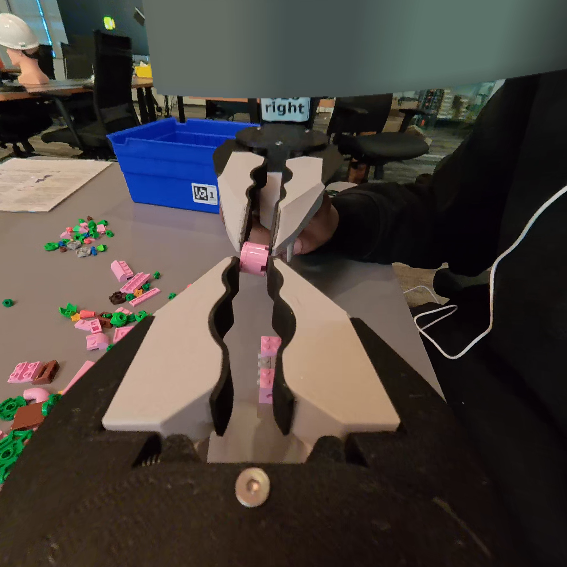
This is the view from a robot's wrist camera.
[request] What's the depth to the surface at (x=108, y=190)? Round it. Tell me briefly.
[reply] The z-distance from the camera to the surface at (x=108, y=190) is 51 cm.
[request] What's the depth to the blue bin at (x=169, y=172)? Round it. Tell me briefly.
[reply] The z-distance from the camera to the blue bin at (x=169, y=172) is 43 cm.
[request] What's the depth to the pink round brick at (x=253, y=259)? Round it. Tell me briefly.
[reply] The z-distance from the camera to the pink round brick at (x=253, y=259) is 14 cm.
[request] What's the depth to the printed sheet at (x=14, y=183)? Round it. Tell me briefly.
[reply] The z-distance from the camera to the printed sheet at (x=14, y=183) is 50 cm.
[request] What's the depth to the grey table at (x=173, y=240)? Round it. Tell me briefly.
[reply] The z-distance from the camera to the grey table at (x=173, y=240) is 39 cm.
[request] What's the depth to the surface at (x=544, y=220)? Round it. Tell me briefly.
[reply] The z-distance from the camera to the surface at (x=544, y=220) is 21 cm.
